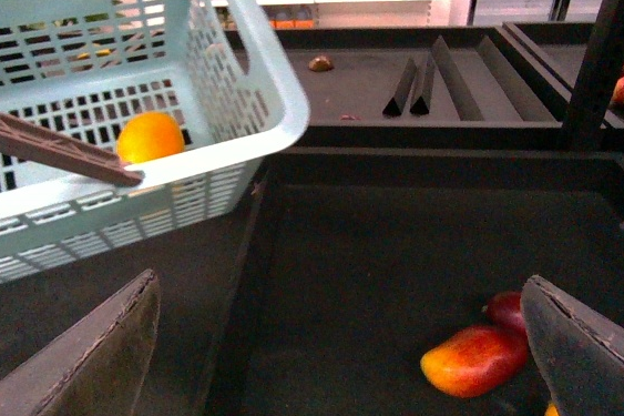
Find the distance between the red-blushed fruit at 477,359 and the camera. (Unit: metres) 0.47m or so.
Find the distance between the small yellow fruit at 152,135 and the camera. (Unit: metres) 0.40m or so.
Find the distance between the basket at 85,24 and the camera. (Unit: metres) 0.43m or so.
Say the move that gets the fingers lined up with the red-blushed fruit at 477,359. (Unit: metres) Move the gripper 0.18m right and 0.33m down.
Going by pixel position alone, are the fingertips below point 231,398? No.
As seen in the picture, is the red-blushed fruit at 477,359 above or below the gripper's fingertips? In the picture, the red-blushed fruit at 477,359 is below the gripper's fingertips.
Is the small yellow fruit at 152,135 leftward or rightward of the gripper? Left, no doubt.
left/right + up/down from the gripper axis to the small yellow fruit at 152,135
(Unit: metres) The gripper should go 0.15m left and 0.09m down.
